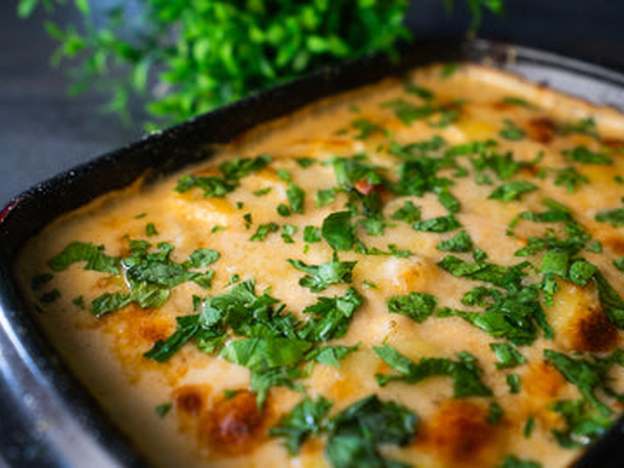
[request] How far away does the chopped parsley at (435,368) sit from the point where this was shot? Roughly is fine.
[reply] about 23 cm
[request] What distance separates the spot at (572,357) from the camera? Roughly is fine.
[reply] about 24 cm
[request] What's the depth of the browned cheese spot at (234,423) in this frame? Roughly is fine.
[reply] about 22 cm
